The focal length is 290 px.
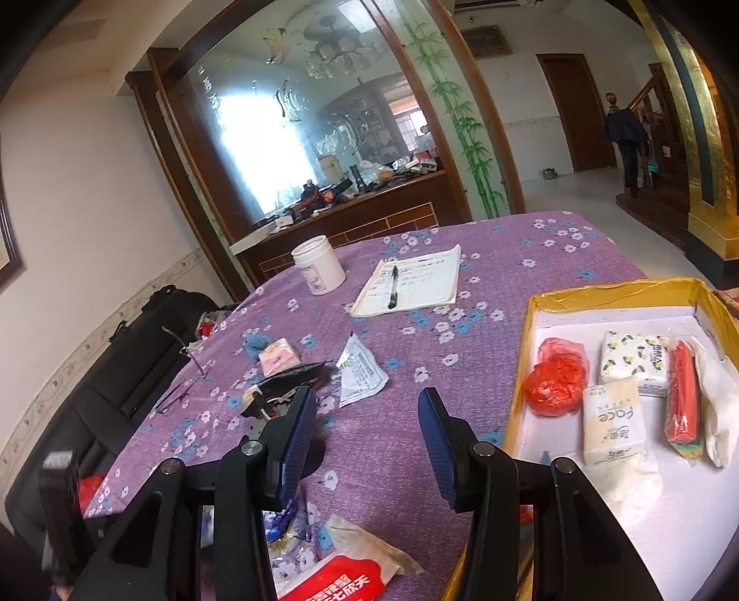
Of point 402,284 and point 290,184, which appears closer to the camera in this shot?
point 402,284

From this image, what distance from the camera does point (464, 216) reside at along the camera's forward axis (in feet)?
3.65

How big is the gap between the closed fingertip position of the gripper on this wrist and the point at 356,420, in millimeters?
167

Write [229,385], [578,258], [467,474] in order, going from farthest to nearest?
[229,385] > [578,258] > [467,474]

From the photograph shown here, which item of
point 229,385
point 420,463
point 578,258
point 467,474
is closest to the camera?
point 467,474

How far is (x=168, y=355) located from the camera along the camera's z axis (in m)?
1.22

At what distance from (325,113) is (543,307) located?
4.435ft

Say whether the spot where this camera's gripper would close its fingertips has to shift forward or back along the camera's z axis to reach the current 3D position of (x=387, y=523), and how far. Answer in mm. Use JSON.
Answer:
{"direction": "forward", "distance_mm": 47}

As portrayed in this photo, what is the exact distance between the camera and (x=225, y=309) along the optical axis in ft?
4.68

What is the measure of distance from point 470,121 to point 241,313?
119.6 centimetres

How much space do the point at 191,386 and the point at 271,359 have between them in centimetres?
24.7

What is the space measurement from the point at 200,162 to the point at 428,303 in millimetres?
1633

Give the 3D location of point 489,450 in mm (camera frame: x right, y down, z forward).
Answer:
(36, 38, 71)

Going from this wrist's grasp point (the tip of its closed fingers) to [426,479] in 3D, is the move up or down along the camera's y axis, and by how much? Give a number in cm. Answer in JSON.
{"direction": "down", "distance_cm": 9.1}

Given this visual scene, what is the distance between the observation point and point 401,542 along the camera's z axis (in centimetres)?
15.8

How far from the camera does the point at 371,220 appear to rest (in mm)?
1192

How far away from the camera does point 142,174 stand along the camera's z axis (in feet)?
4.17

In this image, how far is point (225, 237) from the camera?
161.2cm

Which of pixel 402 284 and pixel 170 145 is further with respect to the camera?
pixel 170 145

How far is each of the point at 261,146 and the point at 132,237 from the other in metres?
0.97

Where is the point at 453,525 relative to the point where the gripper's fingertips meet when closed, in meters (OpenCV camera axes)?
(0.062, 0.110, 0.026)

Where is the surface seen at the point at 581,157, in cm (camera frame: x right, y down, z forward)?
(341.8, -254.7, 292.3)

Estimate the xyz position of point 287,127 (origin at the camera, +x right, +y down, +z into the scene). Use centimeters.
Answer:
(-40.5, -100.5, 120.1)

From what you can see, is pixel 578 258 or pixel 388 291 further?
pixel 388 291

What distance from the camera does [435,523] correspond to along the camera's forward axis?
163 mm

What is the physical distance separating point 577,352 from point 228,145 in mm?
1882

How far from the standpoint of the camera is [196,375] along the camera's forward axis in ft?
1.73
